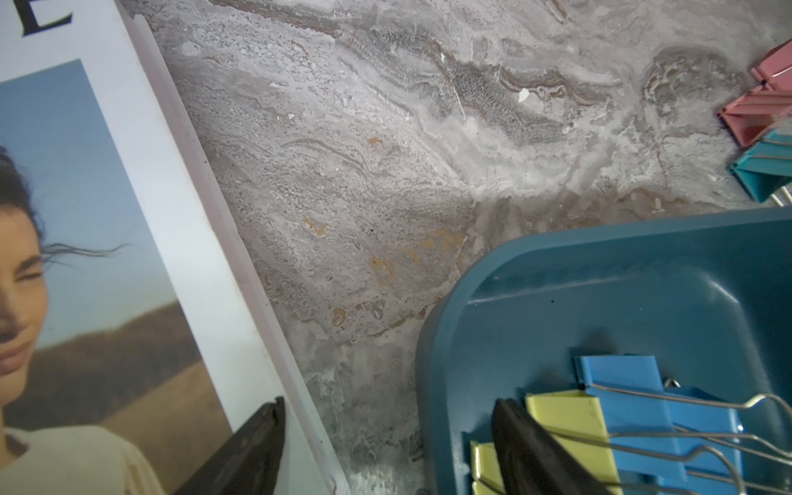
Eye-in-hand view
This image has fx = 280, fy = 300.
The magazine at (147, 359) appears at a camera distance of 3.6 inches.
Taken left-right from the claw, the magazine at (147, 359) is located 3.2 inches left.
